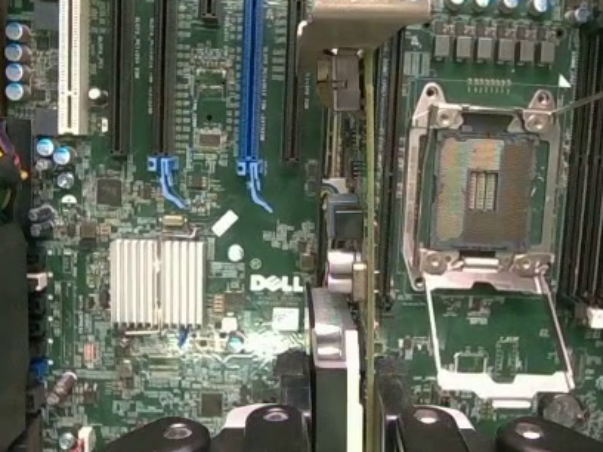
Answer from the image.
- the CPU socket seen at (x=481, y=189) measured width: 7.7 centimetres
